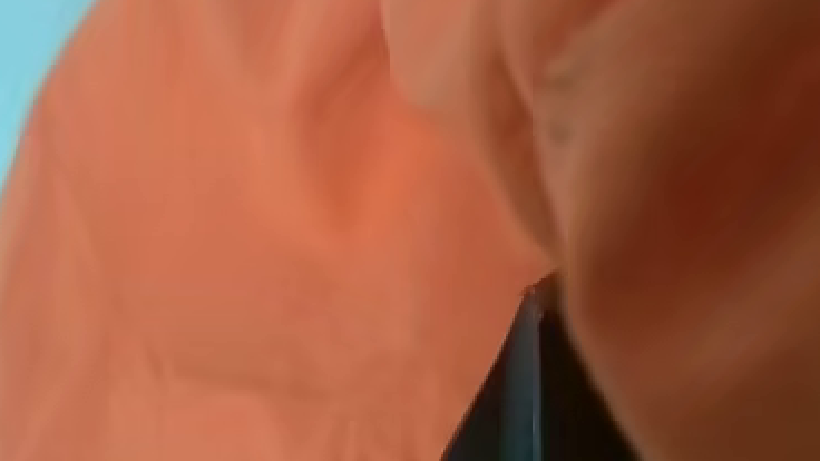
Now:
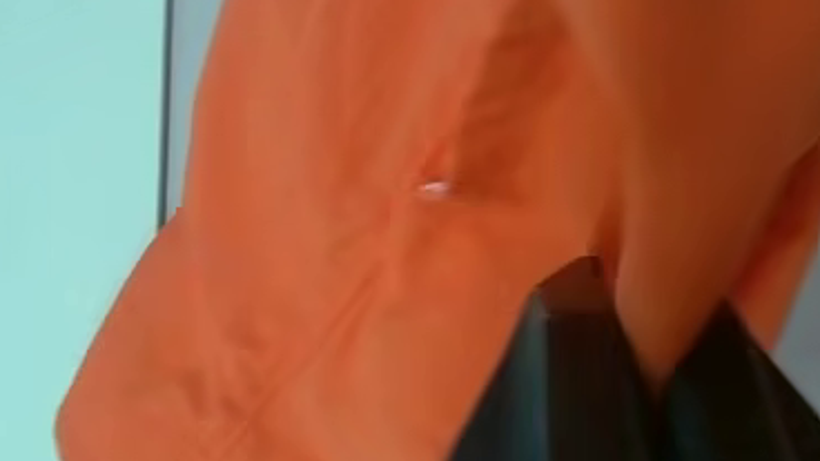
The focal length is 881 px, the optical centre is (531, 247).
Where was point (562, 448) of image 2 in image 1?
on the gripper
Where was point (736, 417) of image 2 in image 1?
on the gripper
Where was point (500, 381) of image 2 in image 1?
on the gripper
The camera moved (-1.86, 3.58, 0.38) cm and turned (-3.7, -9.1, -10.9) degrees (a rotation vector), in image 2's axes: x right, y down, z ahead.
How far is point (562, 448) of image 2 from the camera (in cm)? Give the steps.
Match in image 1: it moves with the camera, so can't triangulate
Depth by eye ≈ 6.5 cm
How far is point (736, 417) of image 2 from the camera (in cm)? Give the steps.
Match in image 1: it moves with the camera, so can't triangulate
Depth by eye ≈ 6.9 cm
